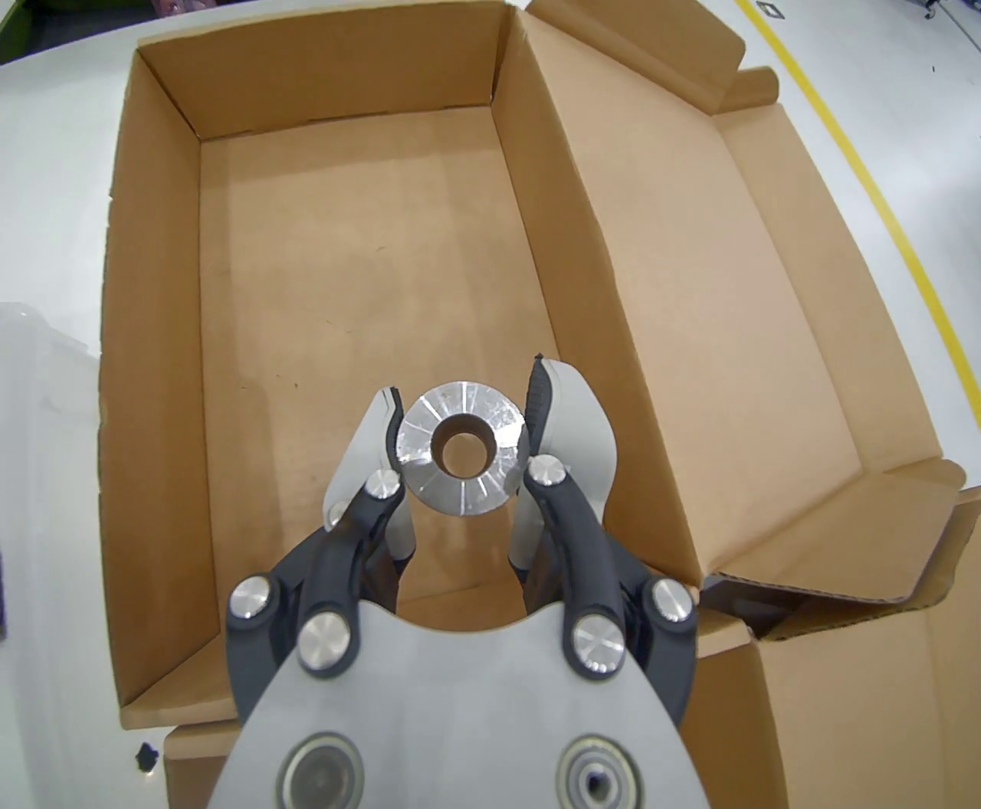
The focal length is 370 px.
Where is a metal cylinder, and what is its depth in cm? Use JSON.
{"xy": [454, 408], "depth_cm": 11.4}
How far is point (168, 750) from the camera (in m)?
0.107
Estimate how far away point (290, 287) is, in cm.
21.8
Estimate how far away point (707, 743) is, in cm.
15.9
